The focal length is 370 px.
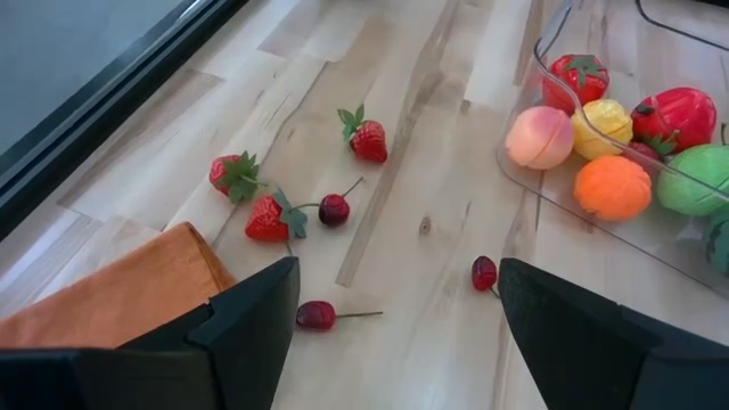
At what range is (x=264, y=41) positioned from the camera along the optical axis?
39.3cm

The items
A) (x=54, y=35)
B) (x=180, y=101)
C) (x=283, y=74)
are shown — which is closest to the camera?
(x=180, y=101)

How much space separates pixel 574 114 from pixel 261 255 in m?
0.28

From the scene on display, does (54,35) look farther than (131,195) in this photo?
Yes

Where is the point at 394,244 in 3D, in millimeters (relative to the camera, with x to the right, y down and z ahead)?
(20, 27, 277)

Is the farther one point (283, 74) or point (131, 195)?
point (283, 74)

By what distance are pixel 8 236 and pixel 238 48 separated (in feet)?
0.84

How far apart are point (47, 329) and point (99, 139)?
0.528 ft

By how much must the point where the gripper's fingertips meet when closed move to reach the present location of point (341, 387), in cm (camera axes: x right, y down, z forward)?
(-2.6, 9.0, 11.5)

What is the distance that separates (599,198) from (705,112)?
4.93 inches

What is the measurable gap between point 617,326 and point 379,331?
19.0 centimetres

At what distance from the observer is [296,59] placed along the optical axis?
1.250ft

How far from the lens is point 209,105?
1.116 feet

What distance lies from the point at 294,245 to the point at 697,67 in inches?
19.41

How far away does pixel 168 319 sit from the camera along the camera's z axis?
0.731 ft

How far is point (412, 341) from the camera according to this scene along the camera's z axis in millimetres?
241

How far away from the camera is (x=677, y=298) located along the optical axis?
267 mm

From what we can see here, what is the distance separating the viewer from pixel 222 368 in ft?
0.20

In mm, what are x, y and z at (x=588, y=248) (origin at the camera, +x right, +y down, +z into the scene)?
(172, 31, 285)

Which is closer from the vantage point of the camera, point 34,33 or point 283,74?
point 283,74

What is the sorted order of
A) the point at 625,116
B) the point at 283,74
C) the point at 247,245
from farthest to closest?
the point at 283,74, the point at 625,116, the point at 247,245

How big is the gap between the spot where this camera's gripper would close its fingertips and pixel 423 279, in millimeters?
160

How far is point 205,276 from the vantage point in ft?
0.77

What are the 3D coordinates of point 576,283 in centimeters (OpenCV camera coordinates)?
(15.4, 5.5, 27.0)

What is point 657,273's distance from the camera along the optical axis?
278 mm

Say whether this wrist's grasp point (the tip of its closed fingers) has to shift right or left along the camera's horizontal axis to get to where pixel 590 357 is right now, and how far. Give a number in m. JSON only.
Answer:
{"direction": "right", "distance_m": 0.032}

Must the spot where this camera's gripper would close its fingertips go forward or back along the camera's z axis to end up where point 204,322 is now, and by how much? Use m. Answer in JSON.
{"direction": "back", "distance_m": 0.044}
